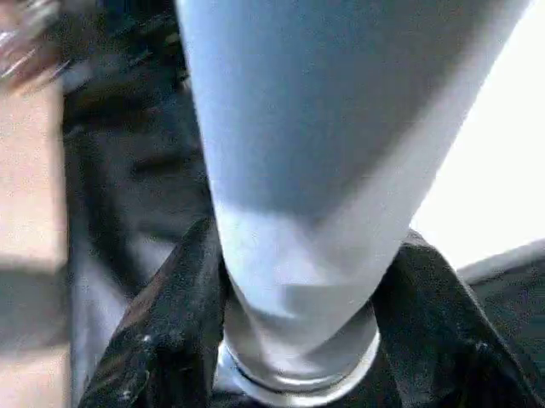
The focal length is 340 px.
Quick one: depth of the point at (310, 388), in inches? about 4.0 inches
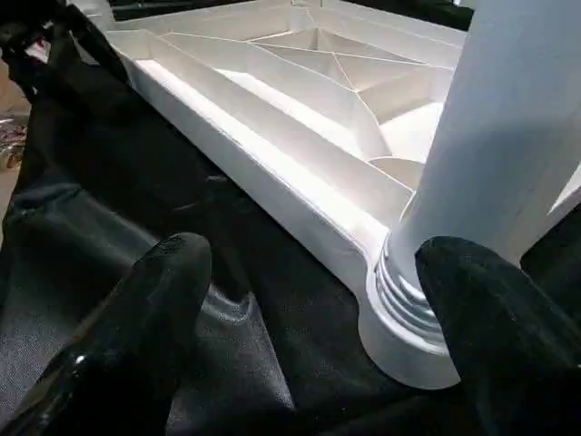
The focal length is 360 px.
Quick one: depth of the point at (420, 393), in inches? about 6.8 inches
